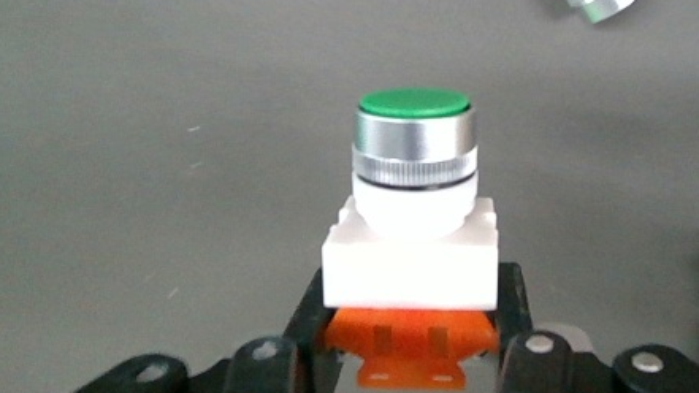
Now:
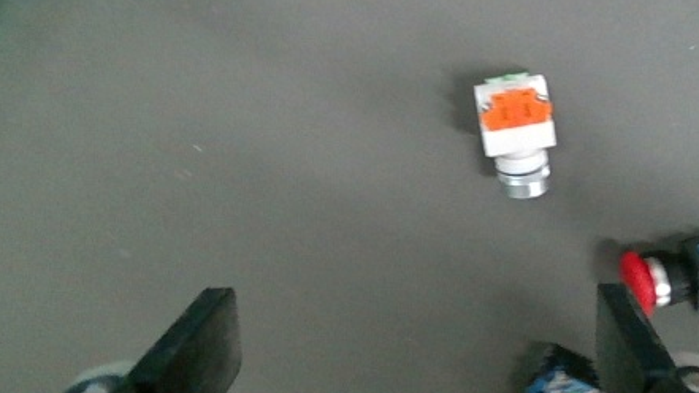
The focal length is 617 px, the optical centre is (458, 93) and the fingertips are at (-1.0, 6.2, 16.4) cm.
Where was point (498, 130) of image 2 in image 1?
out of view
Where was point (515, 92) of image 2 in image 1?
out of view
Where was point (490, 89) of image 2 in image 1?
out of view
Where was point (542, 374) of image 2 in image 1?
out of view
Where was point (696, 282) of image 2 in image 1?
out of view
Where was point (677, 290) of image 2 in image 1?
out of view
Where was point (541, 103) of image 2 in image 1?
out of view
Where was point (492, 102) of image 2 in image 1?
out of view
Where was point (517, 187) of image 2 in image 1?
[597, 2]
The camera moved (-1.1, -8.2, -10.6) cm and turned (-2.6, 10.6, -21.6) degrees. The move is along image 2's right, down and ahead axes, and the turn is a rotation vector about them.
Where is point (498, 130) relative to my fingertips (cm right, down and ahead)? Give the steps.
Match in image 1: out of view, so can't triangulate
Depth ~ 32.0 cm
Right of the camera = (x - centre x) * depth / focal length = (498 - 458) * 32.0 / 617 = 2.1 cm
Down from the camera = (y - centre y) * depth / focal length = (130 - 93) * 32.0 / 617 = 1.9 cm
Offset = (right, down, depth) - fingertips = (2.1, 1.9, 32.0) - (-1.0, 6.2, 16.4) = (3.1, -4.3, 15.6) cm
Between the fingers? no
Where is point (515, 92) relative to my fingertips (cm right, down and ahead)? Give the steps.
Match in image 1: out of view, so can't triangulate
Depth ~ 31.7 cm
Right of the camera = (x - centre x) * depth / focal length = (515 - 458) * 31.7 / 617 = 2.9 cm
Down from the camera = (y - centre y) * depth / focal length = (92 - 93) * 31.7 / 617 = -0.1 cm
Offset = (right, down, depth) - fingertips = (2.9, -0.1, 31.7) - (-1.0, 6.2, 16.4) = (3.9, -6.3, 15.3) cm
Between the fingers? no
